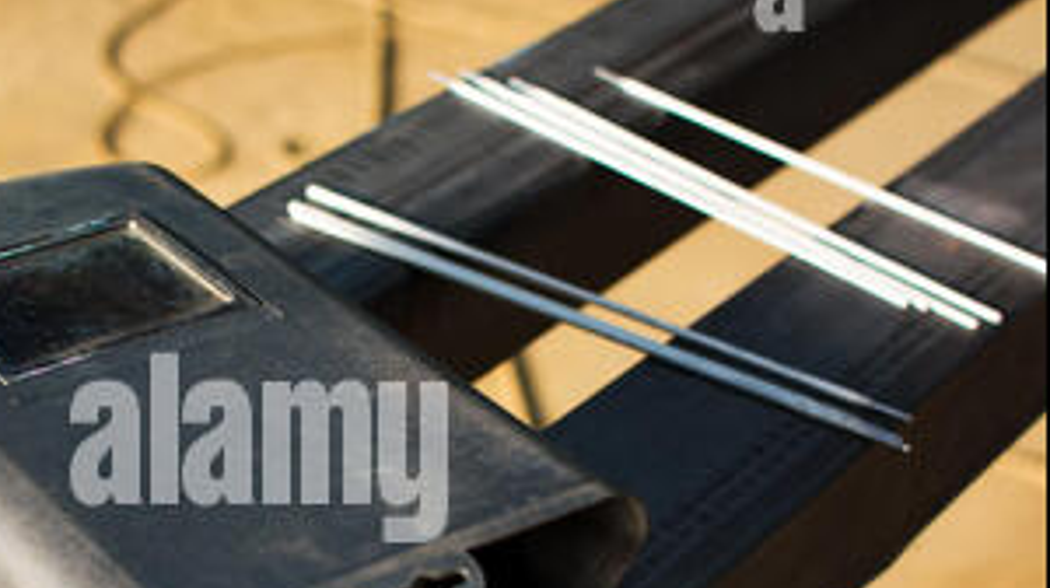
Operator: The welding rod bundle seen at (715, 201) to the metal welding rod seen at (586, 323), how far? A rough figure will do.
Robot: 15 cm.
